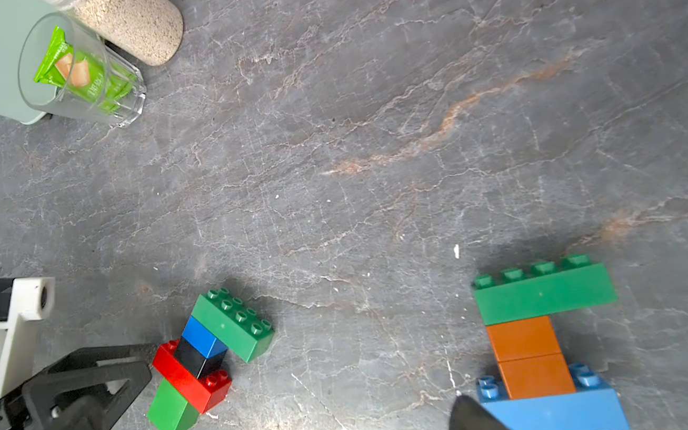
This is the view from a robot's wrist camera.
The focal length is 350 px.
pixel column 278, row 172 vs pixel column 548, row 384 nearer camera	pixel column 548, row 384
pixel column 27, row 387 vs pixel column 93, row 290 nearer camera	pixel column 27, row 387
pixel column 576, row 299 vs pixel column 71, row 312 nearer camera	pixel column 576, row 299
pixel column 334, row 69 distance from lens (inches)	11.7
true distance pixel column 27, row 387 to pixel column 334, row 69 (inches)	12.3
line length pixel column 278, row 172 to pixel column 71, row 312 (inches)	11.6
